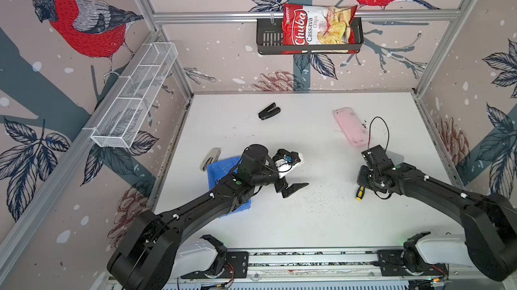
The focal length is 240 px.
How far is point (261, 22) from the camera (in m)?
0.94
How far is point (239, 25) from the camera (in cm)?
99.8
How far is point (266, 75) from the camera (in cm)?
120.9
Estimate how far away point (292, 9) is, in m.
0.88
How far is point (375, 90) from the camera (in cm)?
126.3
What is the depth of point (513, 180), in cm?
74.2
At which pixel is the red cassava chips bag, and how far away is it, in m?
(302, 25), 0.892 m
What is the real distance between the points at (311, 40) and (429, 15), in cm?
47.9
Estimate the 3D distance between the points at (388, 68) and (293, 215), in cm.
81.4
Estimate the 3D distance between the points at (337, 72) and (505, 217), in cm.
87.8
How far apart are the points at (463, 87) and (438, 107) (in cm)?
18.4
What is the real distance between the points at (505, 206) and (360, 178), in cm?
40.5
